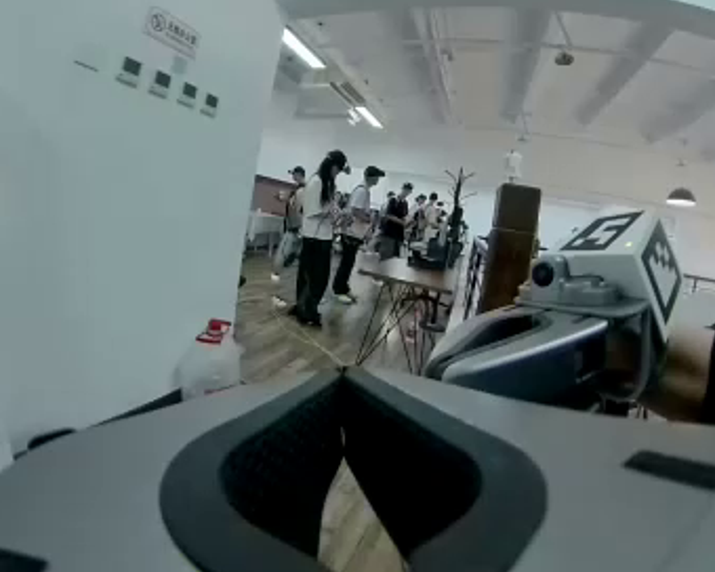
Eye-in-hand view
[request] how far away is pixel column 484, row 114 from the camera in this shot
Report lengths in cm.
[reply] around 451.7 centimetres
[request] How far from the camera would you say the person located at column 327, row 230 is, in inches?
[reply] around 113.9 inches
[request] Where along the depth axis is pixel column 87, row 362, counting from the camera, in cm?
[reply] around 99.3 centimetres
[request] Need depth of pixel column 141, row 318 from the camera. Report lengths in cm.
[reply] around 118.9 centimetres
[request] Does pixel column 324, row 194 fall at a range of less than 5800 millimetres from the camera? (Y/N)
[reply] Y
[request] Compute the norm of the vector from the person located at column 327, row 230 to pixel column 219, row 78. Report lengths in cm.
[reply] around 183.2 centimetres
